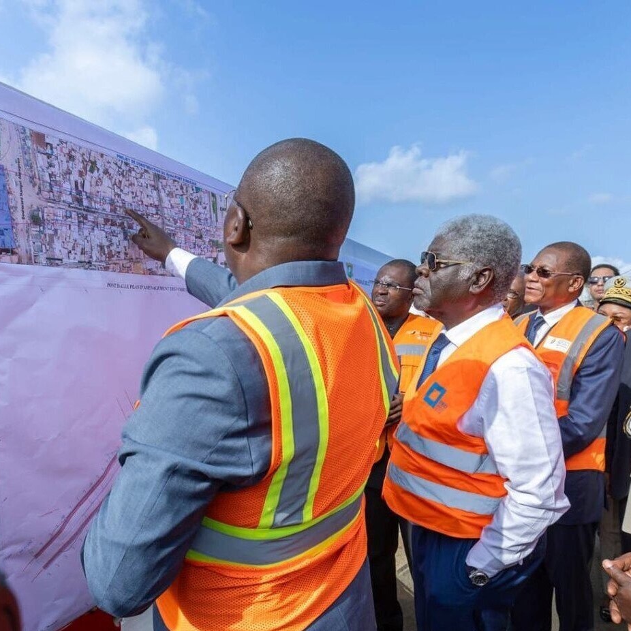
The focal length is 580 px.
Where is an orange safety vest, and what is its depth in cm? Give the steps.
Location: (443, 450)
Opposite edges: (429, 527), (488, 324)
Size in pixels = sqrt((488 - 429)**2 + (527 - 324)**2) = 211 px
Real size ~ 53.9 cm
Depth = focal length * real size / size in pixels = 580 * 53.9 / 211 = 148.2 cm
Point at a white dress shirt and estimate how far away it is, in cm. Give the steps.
Location: (515, 448)
Opposite edges: (498, 304), (525, 557)
Size in pixels = sqrt((525 - 498)**2 + (557 - 304)**2) = 254 px
Real size ~ 59.8 cm
Depth = focal length * real size / size in pixels = 580 * 59.8 / 254 = 136.6 cm
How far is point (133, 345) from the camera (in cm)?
142.4
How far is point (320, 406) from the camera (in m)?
0.924
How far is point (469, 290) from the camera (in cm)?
159.9
